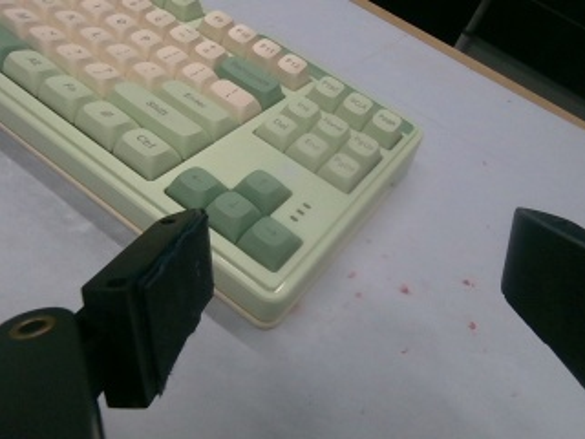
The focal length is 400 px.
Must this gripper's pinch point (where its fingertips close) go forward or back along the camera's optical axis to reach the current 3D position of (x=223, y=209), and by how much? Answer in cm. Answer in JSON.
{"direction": "forward", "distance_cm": 4.7}

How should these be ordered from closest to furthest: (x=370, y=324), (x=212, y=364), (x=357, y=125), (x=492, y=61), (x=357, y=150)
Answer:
1. (x=212, y=364)
2. (x=370, y=324)
3. (x=357, y=150)
4. (x=357, y=125)
5. (x=492, y=61)

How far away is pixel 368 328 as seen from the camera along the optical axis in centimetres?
17.2

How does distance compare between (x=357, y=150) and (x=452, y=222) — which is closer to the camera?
(x=357, y=150)

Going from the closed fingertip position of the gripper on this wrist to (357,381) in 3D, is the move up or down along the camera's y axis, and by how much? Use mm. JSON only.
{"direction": "down", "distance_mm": 57}

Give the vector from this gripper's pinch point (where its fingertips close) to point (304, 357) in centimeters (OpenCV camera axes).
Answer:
(-1.4, 4.8, 4.5)

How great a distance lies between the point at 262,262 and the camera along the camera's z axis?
154 mm

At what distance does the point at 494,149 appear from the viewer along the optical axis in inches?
12.09

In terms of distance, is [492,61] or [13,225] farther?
[492,61]

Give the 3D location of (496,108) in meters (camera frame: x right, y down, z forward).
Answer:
(0.192, -0.104, 0.357)

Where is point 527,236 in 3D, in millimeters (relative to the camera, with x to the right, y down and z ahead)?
(53, 4, 85)

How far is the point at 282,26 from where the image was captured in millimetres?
355

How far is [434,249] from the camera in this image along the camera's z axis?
0.215 m

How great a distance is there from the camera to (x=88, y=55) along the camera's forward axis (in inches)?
7.91

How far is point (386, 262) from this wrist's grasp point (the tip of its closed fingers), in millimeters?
95

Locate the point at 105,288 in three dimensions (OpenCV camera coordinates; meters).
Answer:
(-0.030, 0.011, 0.067)

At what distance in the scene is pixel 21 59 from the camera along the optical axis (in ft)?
0.617

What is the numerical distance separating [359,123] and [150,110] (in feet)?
0.346

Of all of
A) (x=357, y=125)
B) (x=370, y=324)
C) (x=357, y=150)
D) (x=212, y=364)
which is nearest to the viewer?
(x=212, y=364)

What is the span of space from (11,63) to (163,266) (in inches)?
6.72

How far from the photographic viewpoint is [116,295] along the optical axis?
0.066 metres

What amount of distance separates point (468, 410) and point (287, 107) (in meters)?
0.164

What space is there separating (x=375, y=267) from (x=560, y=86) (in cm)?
159.8

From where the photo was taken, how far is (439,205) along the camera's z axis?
24.2 cm

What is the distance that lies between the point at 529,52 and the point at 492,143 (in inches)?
55.06

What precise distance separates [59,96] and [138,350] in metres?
0.154

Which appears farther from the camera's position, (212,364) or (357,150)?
(357,150)
